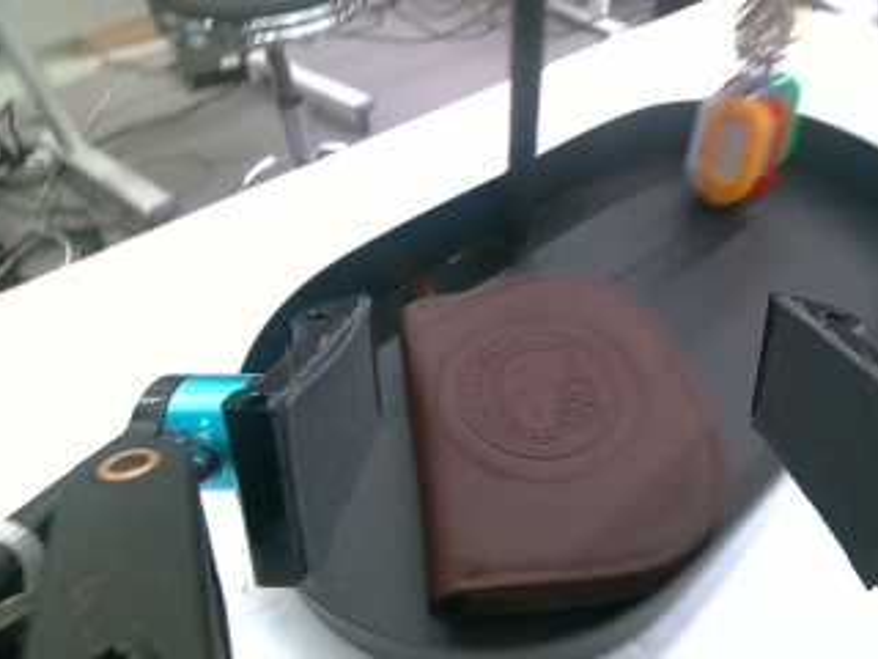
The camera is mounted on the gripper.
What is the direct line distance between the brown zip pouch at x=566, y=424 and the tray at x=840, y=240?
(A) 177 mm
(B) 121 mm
A
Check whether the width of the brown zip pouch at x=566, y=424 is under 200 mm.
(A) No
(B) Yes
B
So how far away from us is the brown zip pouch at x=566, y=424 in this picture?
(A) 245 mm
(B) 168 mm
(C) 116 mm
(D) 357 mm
B
